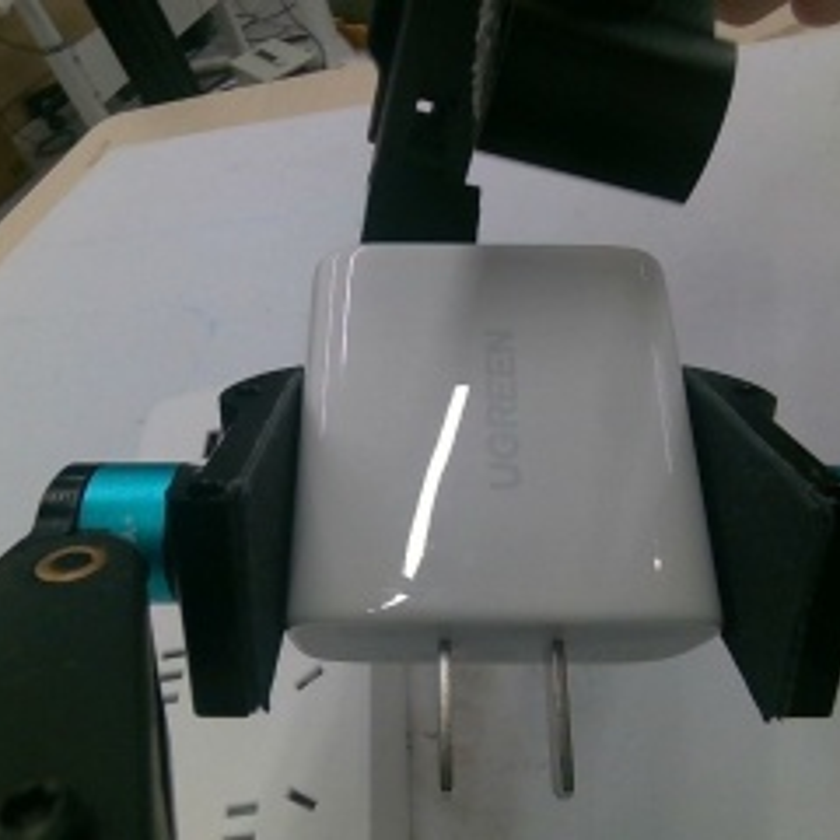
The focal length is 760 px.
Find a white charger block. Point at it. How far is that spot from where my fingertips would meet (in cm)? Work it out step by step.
Where the fingertips would meet: pixel (489, 462), depth ~ 11.2 cm
White charger block: pixel (505, 533), depth ~ 9.2 cm
Forward = object depth - fingertip depth = 9.2 - 11.2 = -2.0 cm
Right of the fingertips ~ 0.0 cm
Down from the fingertips ~ 0.7 cm
Distance = sqrt(forward**2 + right**2 + down**2) = sqrt((-2.0)**2 + 0.0**2 + 0.7**2) = 2.1 cm
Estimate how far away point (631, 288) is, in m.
0.114
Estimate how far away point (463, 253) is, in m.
0.120
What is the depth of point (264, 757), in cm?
17.5
